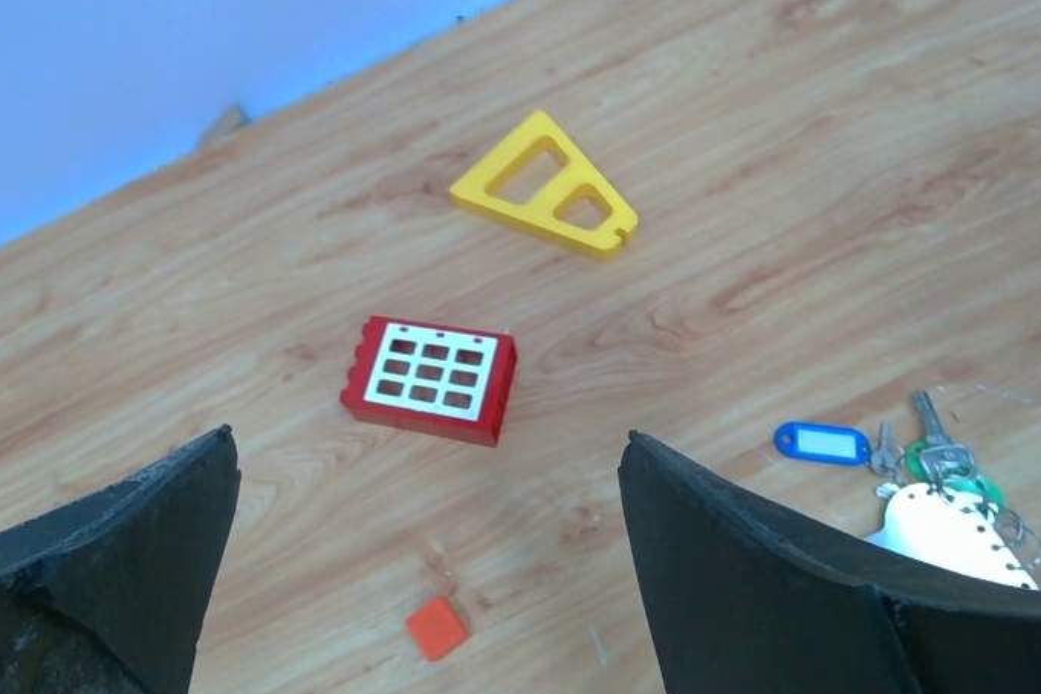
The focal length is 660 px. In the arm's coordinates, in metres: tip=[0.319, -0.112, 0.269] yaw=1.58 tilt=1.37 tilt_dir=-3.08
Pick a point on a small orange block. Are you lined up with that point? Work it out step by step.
Small orange block: at (439, 630)
Spot straight below the gripper: (536, 599)
Offset right in the image ≈ -0.051 m
Offset up in the image ≈ -0.018 m
Image right, in the arm's axes = (cos(yaw), sin(yaw)) = (cos(1.58), sin(1.58)) = (-0.009, 1.000)
Image up, in the arm's axes = (-sin(yaw), cos(yaw)) = (-1.000, -0.009)
Move = offset right * image right + offset up * image up = -0.051 * (-0.009, 1.000) + (-0.018) * (-1.000, -0.009) = (0.018, -0.051) m
Target = tip + move = (0.319, -0.112) + (0.018, -0.051) = (0.337, -0.163) m
Length of the move = sqrt(0.018^2 + (-0.051)^2) = 0.054 m
Lined up (within 0.02 m)? 0.054 >= 0.02, so no
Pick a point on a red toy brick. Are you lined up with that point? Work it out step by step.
Red toy brick: at (430, 376)
Spot straight below the gripper: (536, 599)
Offset right in the image ≈ -0.055 m
Offset up in the image ≈ 0.128 m
Image right, in the arm's axes = (cos(yaw), sin(yaw)) = (cos(1.58), sin(1.58)) = (-0.009, 1.000)
Image up, in the arm's axes = (-sin(yaw), cos(yaw)) = (-1.000, -0.009)
Move = offset right * image right + offset up * image up = -0.055 * (-0.009, 1.000) + 0.128 * (-1.000, -0.009) = (-0.128, -0.056) m
Target = tip + move = (0.319, -0.112) + (-0.128, -0.056) = (0.191, -0.168) m
Length of the move = sqrt((-0.128)^2 + (-0.056)^2) = 0.140 m
Lined up (within 0.02 m)? 0.140 >= 0.02, so no
